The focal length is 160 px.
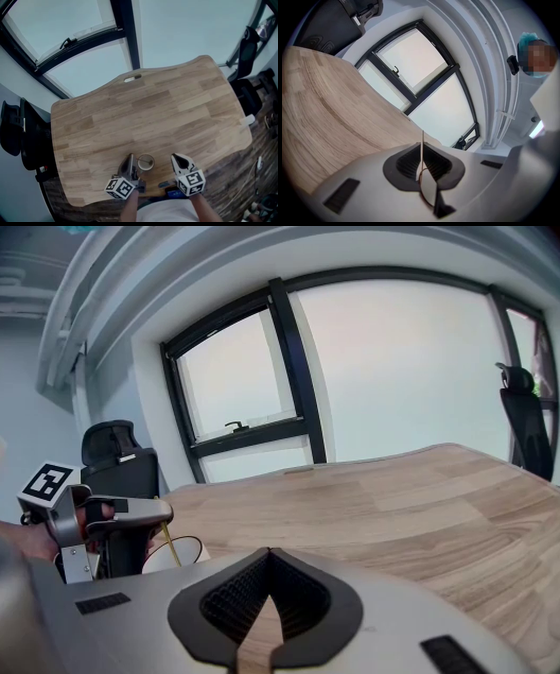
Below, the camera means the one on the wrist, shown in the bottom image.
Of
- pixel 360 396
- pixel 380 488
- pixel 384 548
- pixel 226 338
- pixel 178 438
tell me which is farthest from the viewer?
pixel 178 438

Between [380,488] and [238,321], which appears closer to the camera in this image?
[380,488]

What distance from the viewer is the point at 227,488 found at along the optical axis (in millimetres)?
595

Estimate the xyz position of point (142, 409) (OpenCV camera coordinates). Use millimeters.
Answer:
(-830, -270, 797)

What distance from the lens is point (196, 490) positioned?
2.180 ft

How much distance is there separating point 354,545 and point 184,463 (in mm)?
1174

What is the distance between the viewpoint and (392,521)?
0.755 feet

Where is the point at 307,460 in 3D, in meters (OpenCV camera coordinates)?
(0.166, 0.061, 0.977)

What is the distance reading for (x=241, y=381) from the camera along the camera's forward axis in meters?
0.980

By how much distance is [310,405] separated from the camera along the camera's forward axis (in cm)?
82.8

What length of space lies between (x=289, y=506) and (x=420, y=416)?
95.6 centimetres

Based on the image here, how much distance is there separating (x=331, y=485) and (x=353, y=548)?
0.753 feet

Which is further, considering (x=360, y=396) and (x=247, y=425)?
(x=247, y=425)

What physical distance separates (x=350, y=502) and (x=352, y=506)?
0.015m

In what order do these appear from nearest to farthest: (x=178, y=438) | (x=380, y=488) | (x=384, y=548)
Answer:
(x=384, y=548), (x=380, y=488), (x=178, y=438)

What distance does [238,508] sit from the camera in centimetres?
41.5

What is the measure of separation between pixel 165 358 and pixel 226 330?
0.496 metres

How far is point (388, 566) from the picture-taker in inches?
6.08

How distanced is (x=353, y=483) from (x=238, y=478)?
2.893 feet

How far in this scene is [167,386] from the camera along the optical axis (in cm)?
99.7

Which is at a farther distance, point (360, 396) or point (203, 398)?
point (203, 398)

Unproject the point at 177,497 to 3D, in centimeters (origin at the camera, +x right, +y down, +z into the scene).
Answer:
(-46.5, 20.6, 63.4)

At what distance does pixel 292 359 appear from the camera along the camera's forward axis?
0.797m
